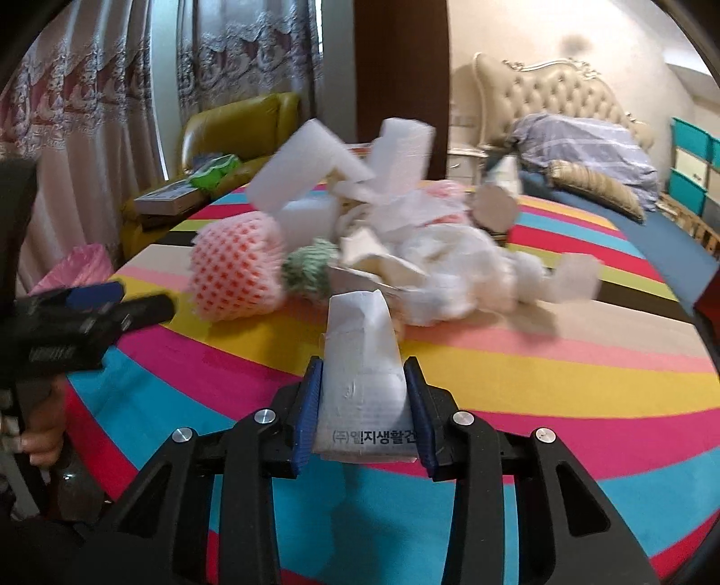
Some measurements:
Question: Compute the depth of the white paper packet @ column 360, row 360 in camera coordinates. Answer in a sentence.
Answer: The white paper packet @ column 360, row 360 sits 106 millimetres from the camera.

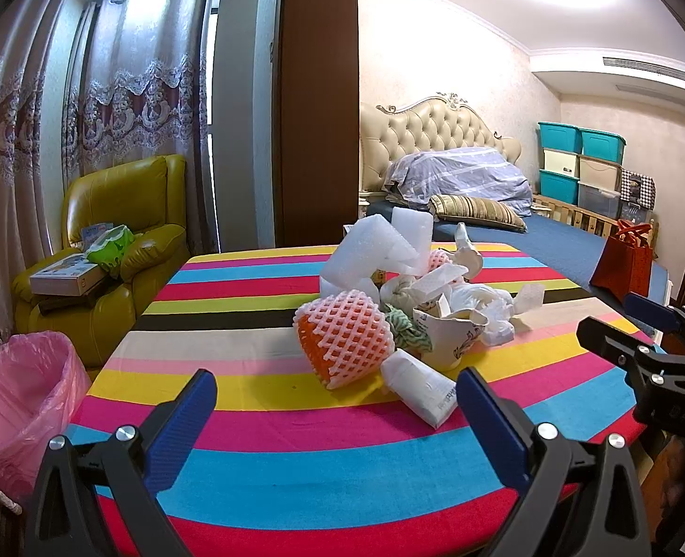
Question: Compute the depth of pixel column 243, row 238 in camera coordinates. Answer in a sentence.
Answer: Pixel column 243, row 238 sits 1665 millimetres from the camera.

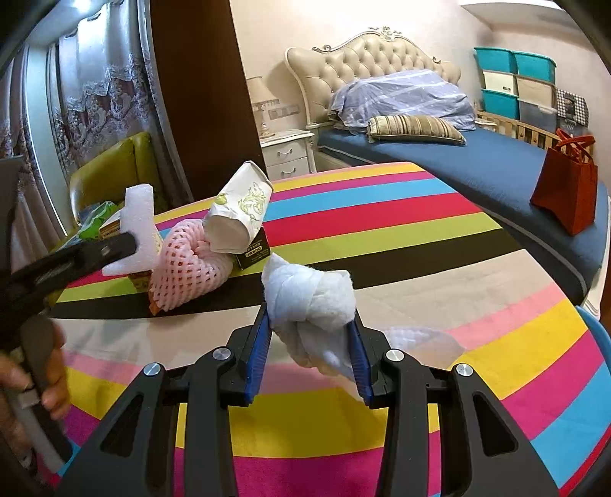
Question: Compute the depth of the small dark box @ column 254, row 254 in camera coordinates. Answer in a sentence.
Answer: The small dark box @ column 254, row 254 sits 248 millimetres from the camera.

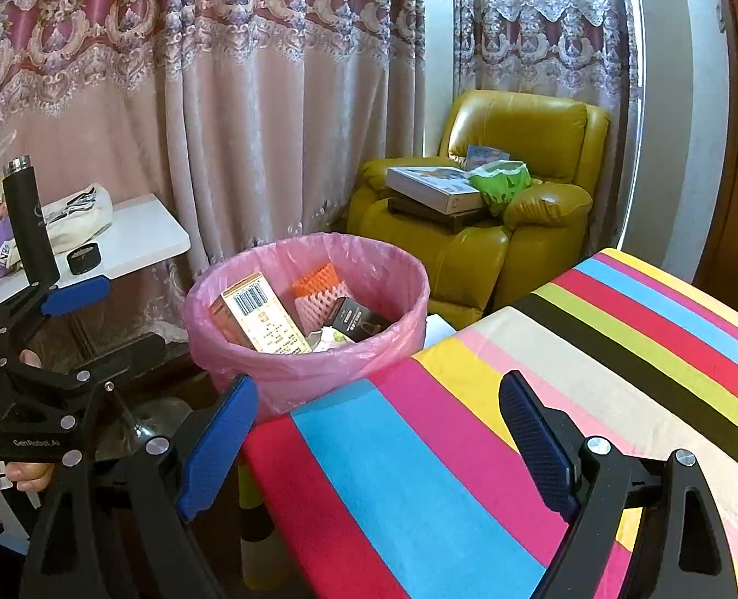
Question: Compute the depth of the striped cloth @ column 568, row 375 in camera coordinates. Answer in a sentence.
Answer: The striped cloth @ column 568, row 375 sits 247 millimetres from the camera.

